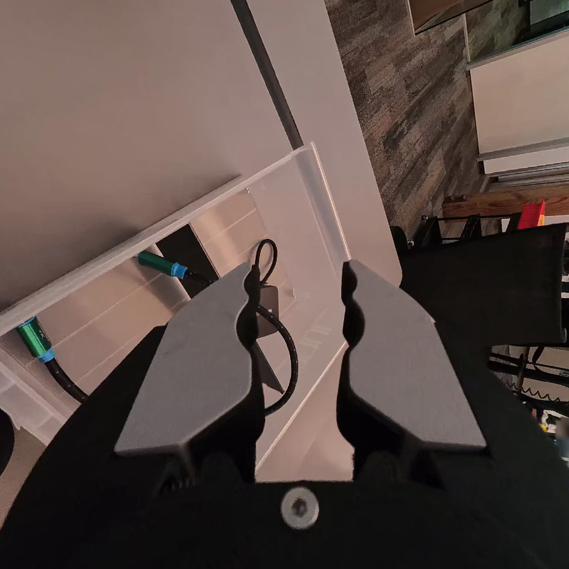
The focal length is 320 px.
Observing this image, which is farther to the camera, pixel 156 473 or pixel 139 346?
pixel 139 346

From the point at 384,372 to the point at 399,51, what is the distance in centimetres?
263.4

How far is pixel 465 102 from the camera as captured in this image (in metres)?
3.100

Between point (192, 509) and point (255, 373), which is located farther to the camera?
point (255, 373)

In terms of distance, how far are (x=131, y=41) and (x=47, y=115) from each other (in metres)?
0.098

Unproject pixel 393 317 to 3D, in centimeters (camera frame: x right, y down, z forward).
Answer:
(3.4, 1.0, 9.4)

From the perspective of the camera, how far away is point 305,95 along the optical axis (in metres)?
0.436

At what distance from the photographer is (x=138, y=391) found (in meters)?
0.076

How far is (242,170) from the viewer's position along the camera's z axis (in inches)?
14.61

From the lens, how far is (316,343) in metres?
0.374

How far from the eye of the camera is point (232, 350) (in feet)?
0.283

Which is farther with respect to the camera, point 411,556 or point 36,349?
point 36,349

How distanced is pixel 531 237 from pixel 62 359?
0.842 metres

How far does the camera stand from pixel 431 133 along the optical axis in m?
2.533

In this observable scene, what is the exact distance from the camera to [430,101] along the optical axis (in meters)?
2.493

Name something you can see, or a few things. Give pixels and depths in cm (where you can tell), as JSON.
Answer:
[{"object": "dark chair", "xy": [480, 283], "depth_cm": 79.1}, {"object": "grey table", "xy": [68, 48], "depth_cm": 25.1}, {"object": "clear tray", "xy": [88, 267]}]

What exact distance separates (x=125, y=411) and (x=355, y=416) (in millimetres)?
50

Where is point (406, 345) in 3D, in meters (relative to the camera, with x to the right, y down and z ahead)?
(0.033, 0.017, 0.084)
